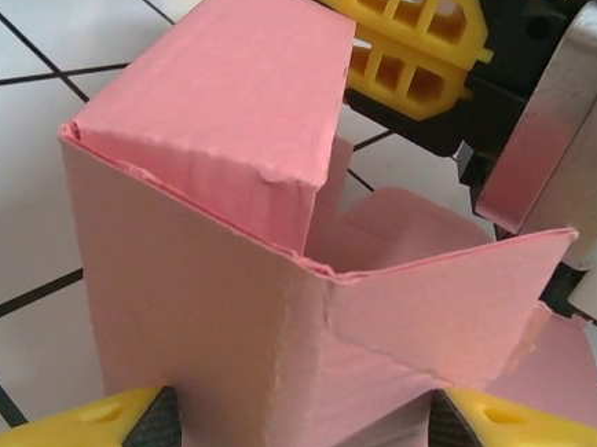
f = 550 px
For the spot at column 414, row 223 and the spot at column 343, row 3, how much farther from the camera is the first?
0.121 meters

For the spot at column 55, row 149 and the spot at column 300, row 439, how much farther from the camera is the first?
0.129 meters

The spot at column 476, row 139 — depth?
0.156 meters

